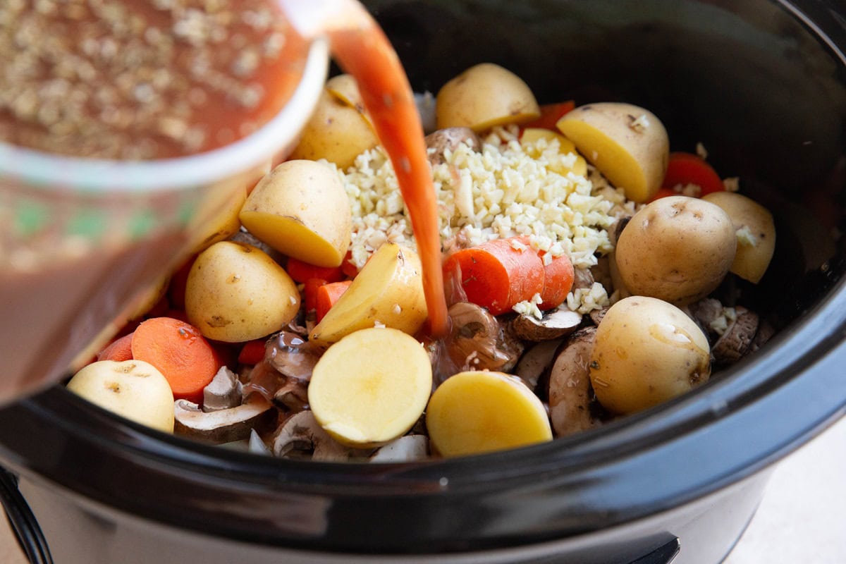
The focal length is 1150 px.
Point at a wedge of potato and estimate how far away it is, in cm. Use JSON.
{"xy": [371, 386], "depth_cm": 36.7}
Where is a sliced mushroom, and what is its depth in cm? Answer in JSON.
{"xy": [572, 385], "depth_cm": 39.1}
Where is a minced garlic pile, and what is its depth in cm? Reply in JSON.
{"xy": [495, 203], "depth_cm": 43.7}
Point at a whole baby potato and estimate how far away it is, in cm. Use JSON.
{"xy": [646, 355], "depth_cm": 36.9}
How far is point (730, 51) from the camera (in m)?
0.438
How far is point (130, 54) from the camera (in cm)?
26.6
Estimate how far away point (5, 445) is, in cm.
30.3
